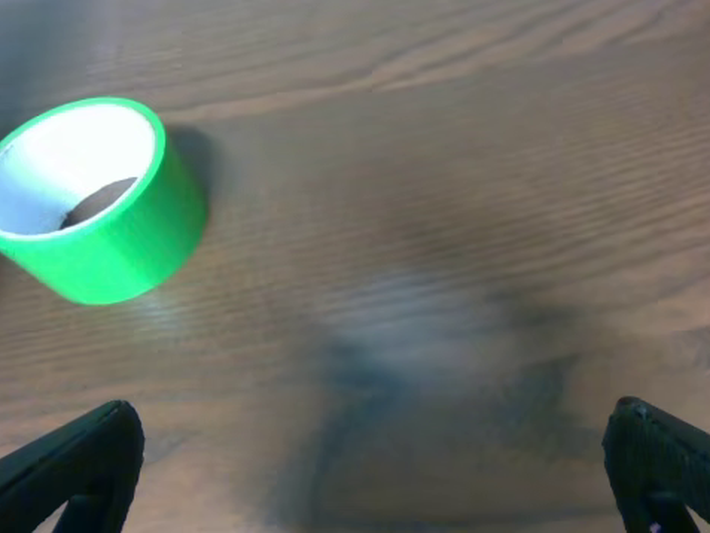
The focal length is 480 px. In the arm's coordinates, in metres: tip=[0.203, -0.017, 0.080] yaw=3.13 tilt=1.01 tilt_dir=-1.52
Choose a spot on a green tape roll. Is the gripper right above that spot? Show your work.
Green tape roll: at (93, 145)
Spot straight below the gripper: (395, 503)
Error right in the picture: about -0.151 m
Error up in the picture: about 0.164 m
Picture right, in the arm's axes = (cos(yaw), sin(yaw)) = (cos(3.13), sin(3.13)) = (-1.000, 0.012)
Picture up, in the arm's axes = (-sin(yaw), cos(yaw)) = (-0.012, -1.000)
Move = error right * picture right + error up * picture up = -0.151 * (-1.000, 0.012) + 0.164 * (-0.012, -1.000) = (0.149, -0.166) m
Target = tip + move = (0.203, -0.017) + (0.149, -0.166) = (0.352, -0.183) m
Length of the move = sqrt(0.149^2 + (-0.166)^2) = 0.223 m
Lined up (within 0.02 m)? 0.223 >= 0.02, so no
